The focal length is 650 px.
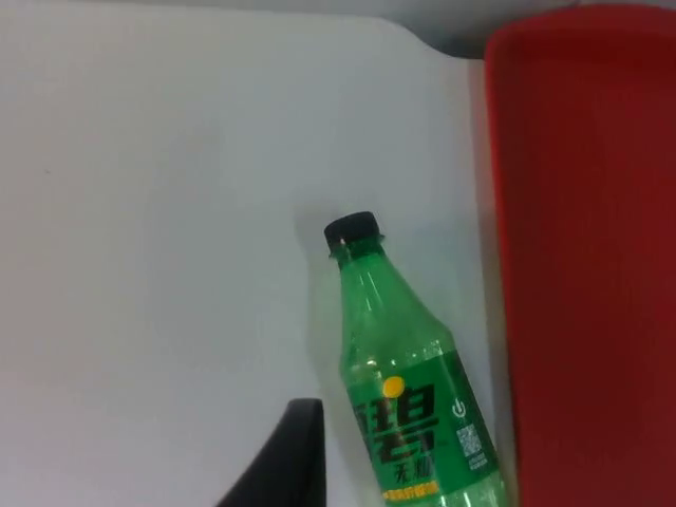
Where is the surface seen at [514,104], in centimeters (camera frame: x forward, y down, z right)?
(42.6, -10.5, 11.3)

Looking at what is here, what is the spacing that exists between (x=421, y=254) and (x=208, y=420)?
0.508ft

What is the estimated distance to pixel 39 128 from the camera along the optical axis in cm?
35.0

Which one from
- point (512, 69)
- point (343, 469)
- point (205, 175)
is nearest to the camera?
point (343, 469)

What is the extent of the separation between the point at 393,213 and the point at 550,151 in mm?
120

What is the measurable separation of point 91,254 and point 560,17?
1.086ft

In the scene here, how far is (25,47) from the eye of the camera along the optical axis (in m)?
0.360

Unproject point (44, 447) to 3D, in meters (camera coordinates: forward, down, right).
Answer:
(0.309, 0.086, -0.140)

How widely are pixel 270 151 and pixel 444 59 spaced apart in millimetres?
137

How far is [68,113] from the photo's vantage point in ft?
1.167

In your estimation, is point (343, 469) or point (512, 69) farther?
point (512, 69)

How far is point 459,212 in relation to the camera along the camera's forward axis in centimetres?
40.1

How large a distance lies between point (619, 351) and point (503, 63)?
7.75 inches

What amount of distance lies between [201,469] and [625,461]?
0.798ft

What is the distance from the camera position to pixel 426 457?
0.975 ft

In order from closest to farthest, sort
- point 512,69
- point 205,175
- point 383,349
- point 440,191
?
point 383,349 < point 205,175 < point 440,191 < point 512,69

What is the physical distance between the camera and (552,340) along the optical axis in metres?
0.390

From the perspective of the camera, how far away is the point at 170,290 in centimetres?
34.4

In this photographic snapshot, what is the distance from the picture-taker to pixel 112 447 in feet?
1.039

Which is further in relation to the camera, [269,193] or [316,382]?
[269,193]

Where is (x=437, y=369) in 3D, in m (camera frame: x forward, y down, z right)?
(0.306, 0.049, 0.045)

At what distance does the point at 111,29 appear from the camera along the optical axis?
0.376 metres

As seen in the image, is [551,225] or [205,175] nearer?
[205,175]
